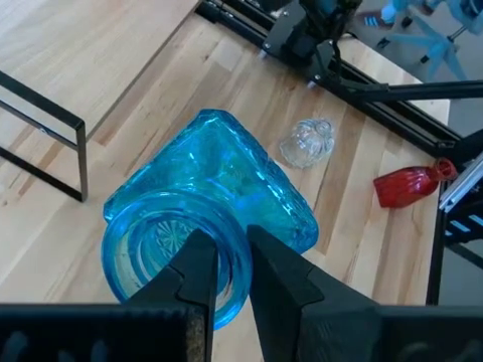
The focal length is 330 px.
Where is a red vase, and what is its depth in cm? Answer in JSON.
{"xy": [410, 184], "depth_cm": 50.9}
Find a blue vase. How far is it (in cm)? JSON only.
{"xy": [210, 186], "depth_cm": 11.3}
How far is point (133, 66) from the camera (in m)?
0.334
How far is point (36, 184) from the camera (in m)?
0.406
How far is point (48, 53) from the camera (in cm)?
31.0
